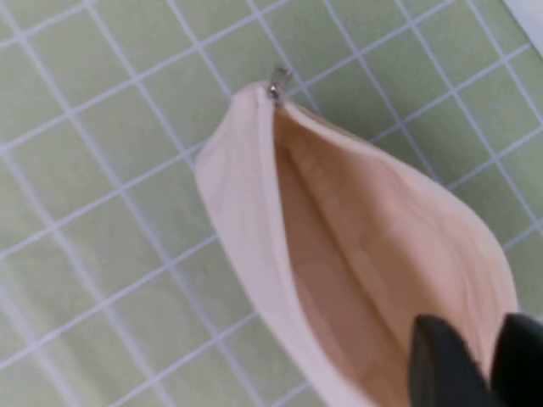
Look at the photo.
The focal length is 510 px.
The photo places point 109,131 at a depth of 28 cm.
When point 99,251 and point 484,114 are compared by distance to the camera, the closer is point 99,251.
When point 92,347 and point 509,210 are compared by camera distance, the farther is point 509,210.
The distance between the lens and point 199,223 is 28 cm.
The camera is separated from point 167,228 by 28 cm.
